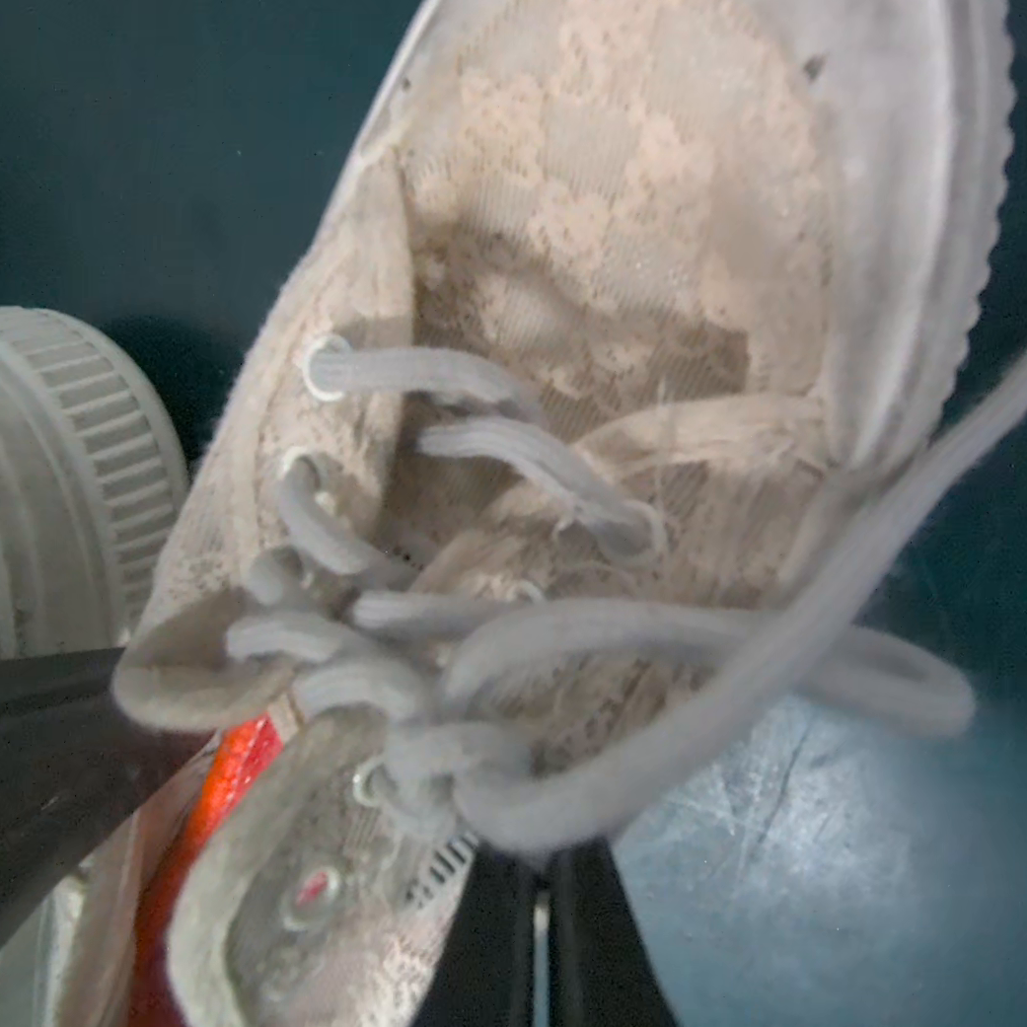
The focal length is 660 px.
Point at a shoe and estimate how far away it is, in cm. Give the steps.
Location: (658, 232)
Edge pixels: (276, 303), (812, 566)
Size in pixels = √((812 − 276)² + (566 − 303)²) = 597 px
Actual size ≈ 8.5 cm
Distance from the camera = focal length × actual size ÷ size in pixels = 660 × 8.5 ÷ 597 = 9.4 cm
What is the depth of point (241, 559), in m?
0.107
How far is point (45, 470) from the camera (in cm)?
14.2
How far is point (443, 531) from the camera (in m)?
0.105
